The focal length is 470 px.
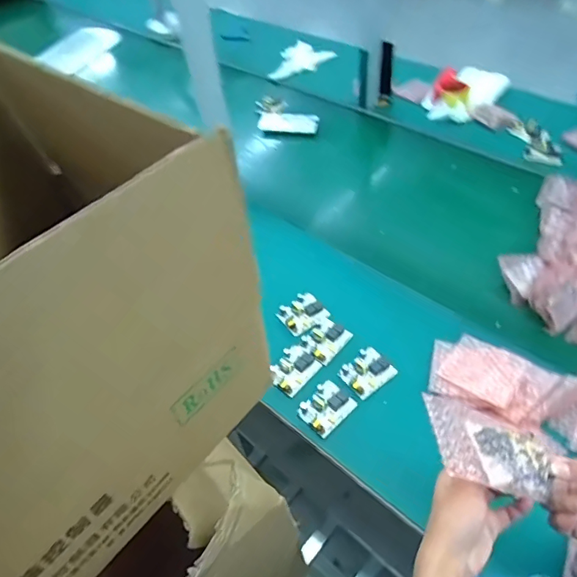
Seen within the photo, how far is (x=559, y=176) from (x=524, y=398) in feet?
2.00

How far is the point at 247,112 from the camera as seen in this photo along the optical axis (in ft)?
4.81

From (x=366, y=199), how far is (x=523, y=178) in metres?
0.37

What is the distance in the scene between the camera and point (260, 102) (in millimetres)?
1474

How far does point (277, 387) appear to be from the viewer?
0.80 metres

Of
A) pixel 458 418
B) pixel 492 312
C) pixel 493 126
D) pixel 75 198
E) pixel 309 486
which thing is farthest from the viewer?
pixel 493 126

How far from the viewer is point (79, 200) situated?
67.5cm

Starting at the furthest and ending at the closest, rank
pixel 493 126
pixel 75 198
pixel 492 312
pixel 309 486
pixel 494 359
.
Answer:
pixel 493 126 → pixel 309 486 → pixel 492 312 → pixel 494 359 → pixel 75 198

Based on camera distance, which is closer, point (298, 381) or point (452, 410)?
point (452, 410)

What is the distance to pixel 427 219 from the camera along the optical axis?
3.508 feet

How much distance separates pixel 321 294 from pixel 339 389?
0.23 metres

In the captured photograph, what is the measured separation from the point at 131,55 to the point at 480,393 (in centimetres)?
203.9

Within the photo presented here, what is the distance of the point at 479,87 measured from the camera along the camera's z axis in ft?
4.73

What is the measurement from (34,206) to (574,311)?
0.91 m

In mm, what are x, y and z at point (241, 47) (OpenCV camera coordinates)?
(-179, -910, 1790)

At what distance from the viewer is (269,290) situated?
93.2 centimetres

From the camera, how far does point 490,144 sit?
1.23 meters

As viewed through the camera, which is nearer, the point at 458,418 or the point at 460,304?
the point at 458,418

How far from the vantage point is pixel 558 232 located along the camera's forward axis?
0.95 metres

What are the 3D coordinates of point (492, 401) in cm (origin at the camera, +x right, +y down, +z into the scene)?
(31.3, 17.3, 72.4)

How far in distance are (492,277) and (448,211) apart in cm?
21.2

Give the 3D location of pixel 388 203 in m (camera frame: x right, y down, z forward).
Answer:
(0.237, -0.201, 1.123)
